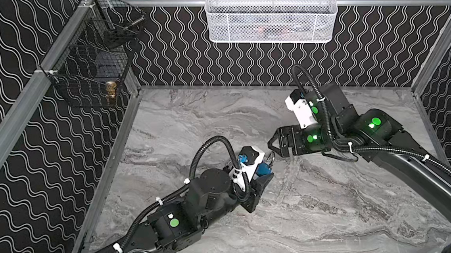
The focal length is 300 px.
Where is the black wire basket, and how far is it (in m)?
(87, 70), 0.942 m
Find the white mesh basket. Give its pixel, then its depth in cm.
(313, 23), 88.3 cm
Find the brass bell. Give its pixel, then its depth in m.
(110, 85), 0.821 m
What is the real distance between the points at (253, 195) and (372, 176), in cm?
53.3
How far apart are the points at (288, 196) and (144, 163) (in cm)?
49.3
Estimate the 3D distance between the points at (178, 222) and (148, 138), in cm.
61.3
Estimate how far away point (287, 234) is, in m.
0.858
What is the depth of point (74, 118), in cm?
86.2
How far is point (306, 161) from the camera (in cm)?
101.2
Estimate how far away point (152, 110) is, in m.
1.148
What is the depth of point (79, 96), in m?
0.893
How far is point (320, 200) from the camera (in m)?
0.924
